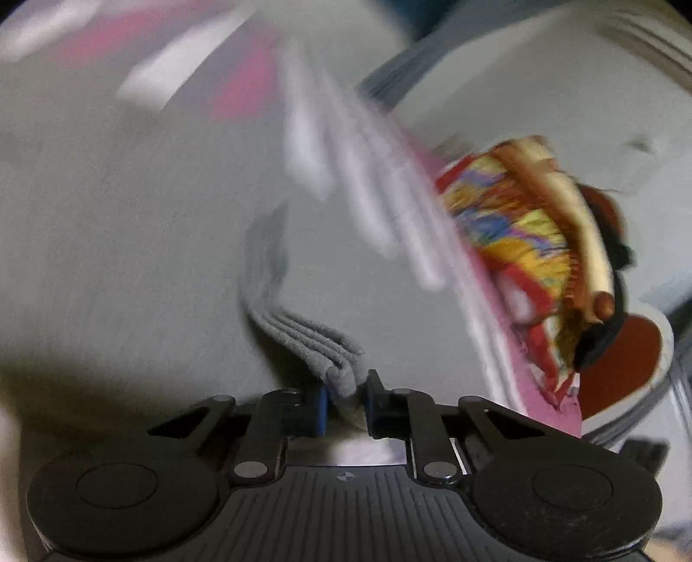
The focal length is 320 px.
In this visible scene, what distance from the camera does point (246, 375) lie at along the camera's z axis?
0.446 ft

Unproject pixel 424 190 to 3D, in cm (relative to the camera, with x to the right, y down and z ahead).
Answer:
(18.9, -27.5, 74.2)

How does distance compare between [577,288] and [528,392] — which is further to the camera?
[577,288]

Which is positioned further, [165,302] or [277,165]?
[277,165]

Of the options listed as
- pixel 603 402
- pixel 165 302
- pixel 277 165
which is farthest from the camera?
pixel 603 402

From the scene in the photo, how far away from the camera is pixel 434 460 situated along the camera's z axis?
66 millimetres

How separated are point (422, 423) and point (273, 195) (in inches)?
7.93

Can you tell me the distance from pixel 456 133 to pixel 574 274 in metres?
1.345

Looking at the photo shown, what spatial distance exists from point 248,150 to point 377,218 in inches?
7.11

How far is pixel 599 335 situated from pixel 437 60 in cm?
185.9

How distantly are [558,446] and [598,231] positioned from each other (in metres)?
0.974

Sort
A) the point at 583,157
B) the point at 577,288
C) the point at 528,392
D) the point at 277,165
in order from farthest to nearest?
the point at 583,157 > the point at 577,288 > the point at 528,392 > the point at 277,165

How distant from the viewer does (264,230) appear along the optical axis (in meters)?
0.200

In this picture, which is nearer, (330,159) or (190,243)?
(190,243)

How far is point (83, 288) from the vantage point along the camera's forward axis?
3.91 inches

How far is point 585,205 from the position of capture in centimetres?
75.4

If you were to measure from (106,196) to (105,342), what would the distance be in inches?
3.14

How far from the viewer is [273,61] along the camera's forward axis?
48.4 cm

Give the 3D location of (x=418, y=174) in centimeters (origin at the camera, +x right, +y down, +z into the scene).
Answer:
(19.1, -34.9, 81.4)

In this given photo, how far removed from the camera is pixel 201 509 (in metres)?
0.046

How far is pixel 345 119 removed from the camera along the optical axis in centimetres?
58.2

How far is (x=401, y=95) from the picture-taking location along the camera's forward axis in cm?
173.5

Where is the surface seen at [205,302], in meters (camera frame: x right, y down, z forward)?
(-0.067, 0.000, 0.142)
